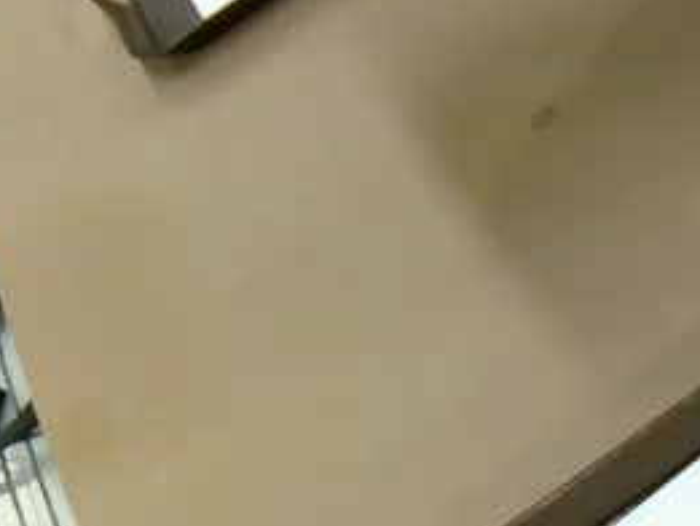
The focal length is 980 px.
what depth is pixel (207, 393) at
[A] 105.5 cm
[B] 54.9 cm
B
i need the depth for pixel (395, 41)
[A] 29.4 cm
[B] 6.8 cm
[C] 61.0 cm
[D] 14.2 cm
C
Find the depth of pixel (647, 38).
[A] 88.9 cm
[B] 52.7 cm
B
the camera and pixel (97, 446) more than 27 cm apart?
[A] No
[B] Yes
B
